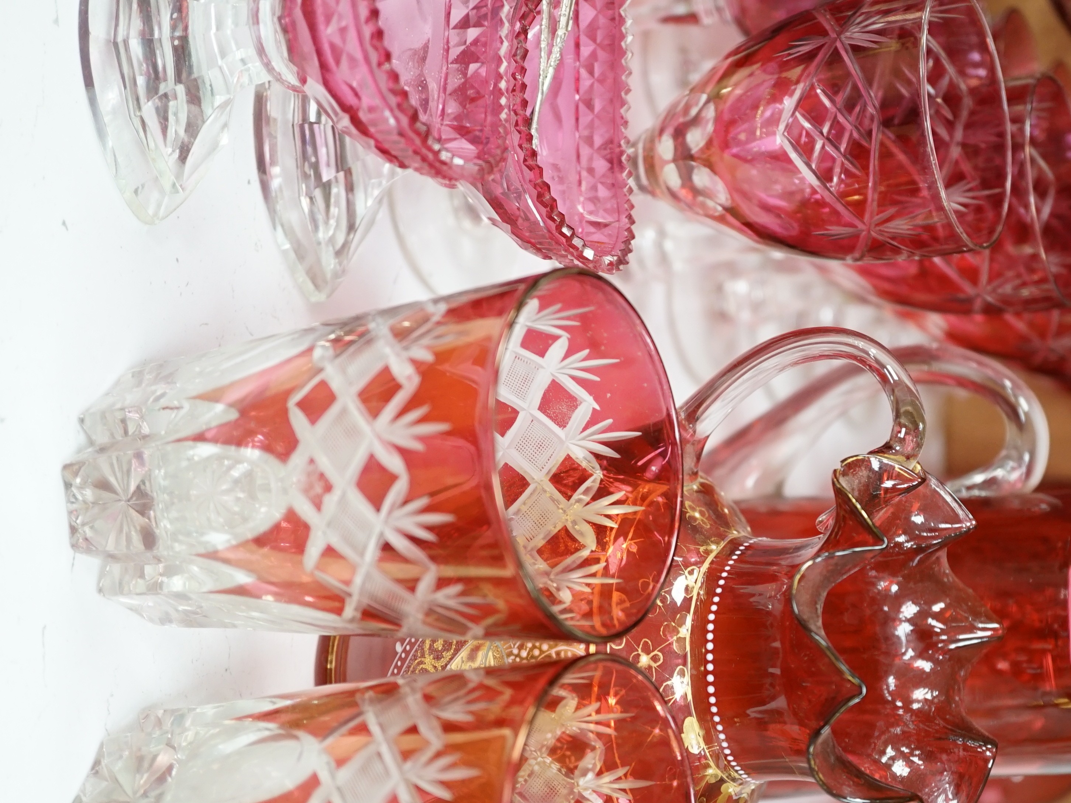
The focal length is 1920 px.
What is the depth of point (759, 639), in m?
0.495
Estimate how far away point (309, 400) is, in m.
0.438
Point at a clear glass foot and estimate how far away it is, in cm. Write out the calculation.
Location: (314, 187)
Edges: (282, 86), (337, 286)
Apparent span = √((337 − 282)² + (286 − 86)²) = 207 px
Physical span ≈ 5.7 cm
Depth = focal length × physical span / apparent span = 1920 × 5.7 / 207 = 52.9 cm
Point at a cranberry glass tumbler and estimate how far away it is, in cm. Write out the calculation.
Location: (395, 470)
Edges: (68, 505), (679, 444)
Apparent span = √((679 − 68)² + (505 − 444)²) = 614 px
Physical span ≈ 14.4 cm
Depth = focal length × physical span / apparent span = 1920 × 14.4 / 614 = 45.0 cm
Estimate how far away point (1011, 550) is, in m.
0.555
